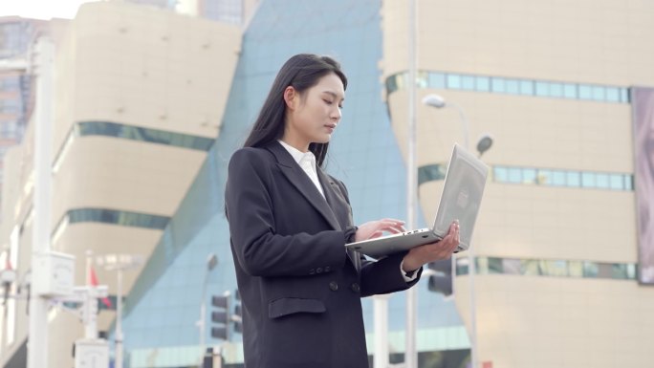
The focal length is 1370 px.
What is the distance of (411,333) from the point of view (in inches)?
1018

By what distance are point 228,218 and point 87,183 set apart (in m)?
57.9

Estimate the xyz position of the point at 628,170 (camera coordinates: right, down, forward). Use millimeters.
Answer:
(12154, -539, 55094)

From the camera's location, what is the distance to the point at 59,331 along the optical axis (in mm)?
60594

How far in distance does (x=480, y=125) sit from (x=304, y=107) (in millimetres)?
49789

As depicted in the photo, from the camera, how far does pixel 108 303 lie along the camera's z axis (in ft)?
193

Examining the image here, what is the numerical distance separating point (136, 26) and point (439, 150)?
1688cm

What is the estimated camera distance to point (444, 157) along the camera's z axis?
5366cm

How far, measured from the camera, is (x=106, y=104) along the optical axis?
60812 mm

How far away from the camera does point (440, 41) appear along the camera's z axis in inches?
2136

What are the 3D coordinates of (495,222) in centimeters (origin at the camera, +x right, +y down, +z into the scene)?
(655, 148, 5309)

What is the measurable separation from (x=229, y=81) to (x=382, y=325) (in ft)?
128

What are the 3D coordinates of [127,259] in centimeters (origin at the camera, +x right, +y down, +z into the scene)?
(-708, 268, 4859)

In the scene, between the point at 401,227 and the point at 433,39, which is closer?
the point at 401,227

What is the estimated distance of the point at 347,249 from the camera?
413 cm

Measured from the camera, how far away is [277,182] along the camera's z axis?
14.0 ft

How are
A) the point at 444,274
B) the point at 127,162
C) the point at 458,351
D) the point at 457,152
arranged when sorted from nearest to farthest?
the point at 457,152
the point at 444,274
the point at 458,351
the point at 127,162

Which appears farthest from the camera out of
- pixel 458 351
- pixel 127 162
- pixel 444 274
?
pixel 127 162

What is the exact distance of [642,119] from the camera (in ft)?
182

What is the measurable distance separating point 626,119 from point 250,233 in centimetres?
5308

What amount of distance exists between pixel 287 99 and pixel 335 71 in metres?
0.18

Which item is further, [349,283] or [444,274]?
[444,274]

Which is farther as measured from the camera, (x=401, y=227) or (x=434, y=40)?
(x=434, y=40)
